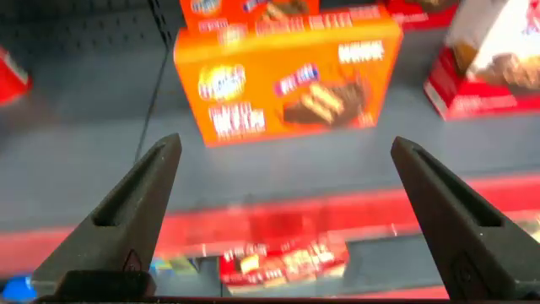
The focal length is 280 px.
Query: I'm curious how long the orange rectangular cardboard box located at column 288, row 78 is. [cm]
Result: 18.8 centimetres
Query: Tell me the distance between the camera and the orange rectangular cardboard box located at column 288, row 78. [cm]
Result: 24.8 centimetres
